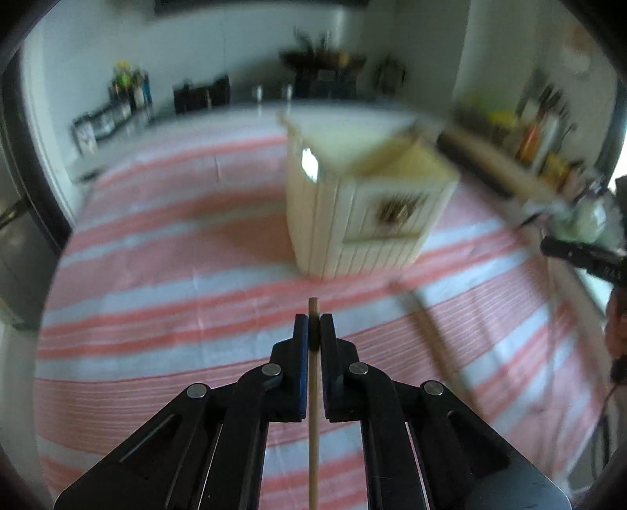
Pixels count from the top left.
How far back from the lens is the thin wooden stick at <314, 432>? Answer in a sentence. That's 110 millimeters.
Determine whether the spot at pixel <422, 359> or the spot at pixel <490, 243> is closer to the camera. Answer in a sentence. That would be the spot at pixel <422, 359>.
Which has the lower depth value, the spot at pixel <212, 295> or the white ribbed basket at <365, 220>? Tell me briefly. Going with the white ribbed basket at <365, 220>.
